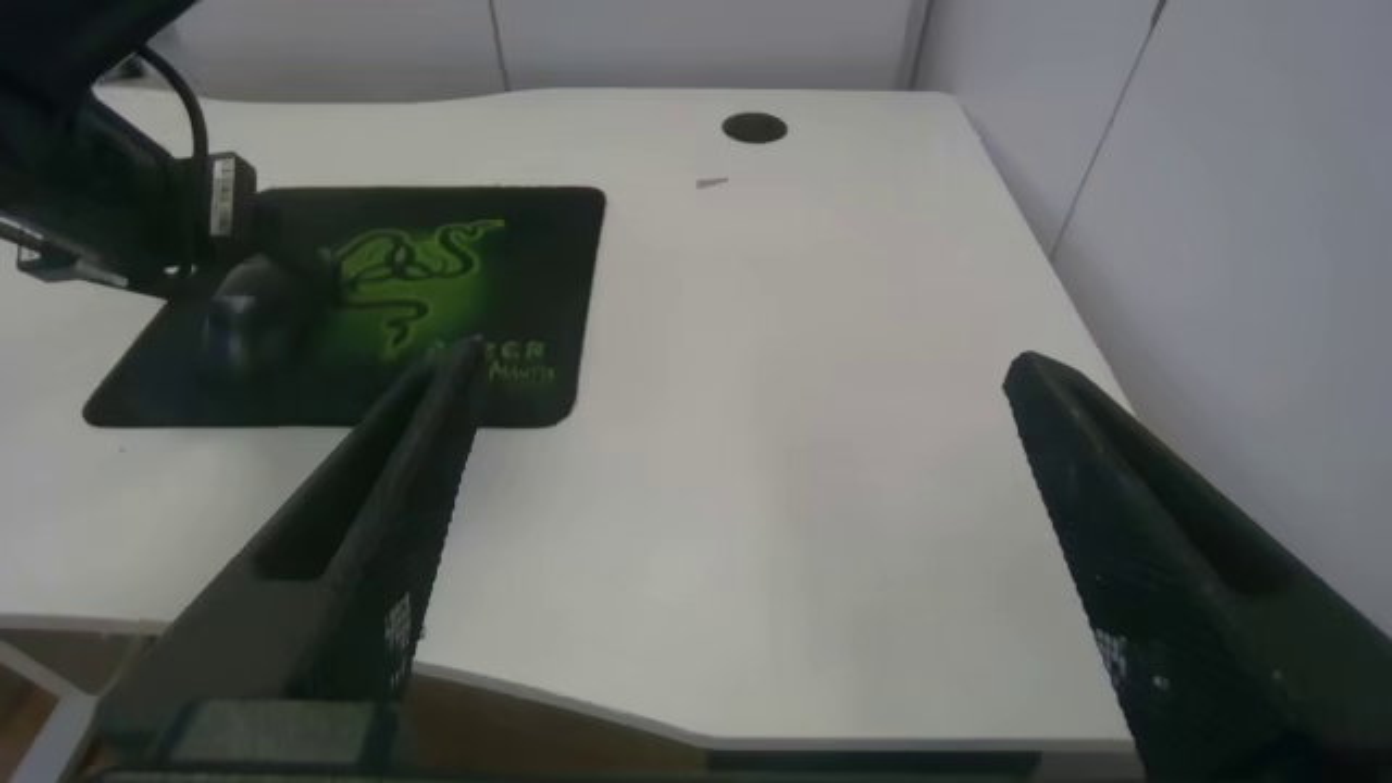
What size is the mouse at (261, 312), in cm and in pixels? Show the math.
True size ≈ 7.1 cm
Opposite edges: (225, 376), (286, 270)
Apparent size = √((286 − 225)² + (376 − 270)²) = 122 px
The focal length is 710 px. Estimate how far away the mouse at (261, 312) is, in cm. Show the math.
Depth = focal length × true size ÷ apparent size = 710 × 7.1 ÷ 122 = 41.3 cm
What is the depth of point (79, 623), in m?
0.31
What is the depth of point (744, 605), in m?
0.31
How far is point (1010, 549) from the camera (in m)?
0.33
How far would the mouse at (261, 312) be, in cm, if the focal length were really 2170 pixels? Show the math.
Depth = focal length × true size ÷ apparent size = 2170 × 7.1 ÷ 122 = 126.3 cm
